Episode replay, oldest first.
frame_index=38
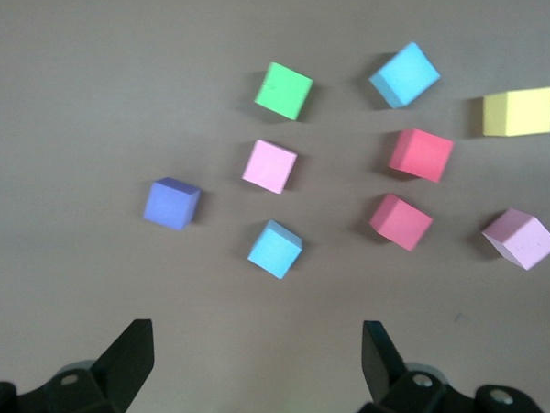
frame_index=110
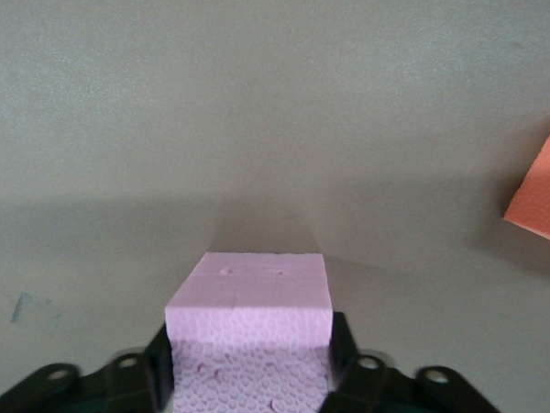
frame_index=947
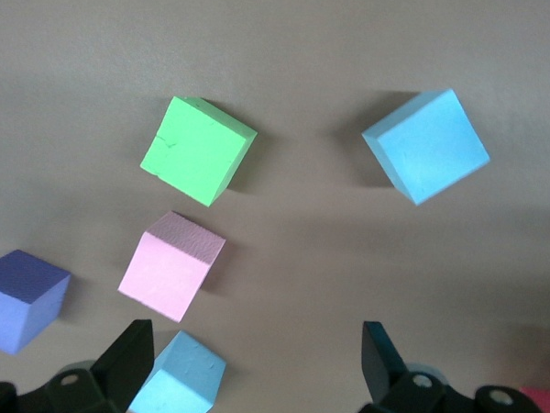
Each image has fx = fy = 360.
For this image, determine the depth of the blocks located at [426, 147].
25.1 centimeters
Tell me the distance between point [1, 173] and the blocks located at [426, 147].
38.0 centimeters
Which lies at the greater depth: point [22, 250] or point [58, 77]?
point [22, 250]
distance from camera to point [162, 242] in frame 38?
61.2 centimeters
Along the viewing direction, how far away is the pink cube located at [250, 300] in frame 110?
12.8 centimeters
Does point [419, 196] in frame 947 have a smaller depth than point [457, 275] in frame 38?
yes
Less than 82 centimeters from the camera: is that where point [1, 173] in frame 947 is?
yes
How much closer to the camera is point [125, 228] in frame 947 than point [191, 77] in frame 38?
20.7 centimeters
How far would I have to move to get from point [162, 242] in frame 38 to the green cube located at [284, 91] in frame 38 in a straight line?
32.5 centimeters
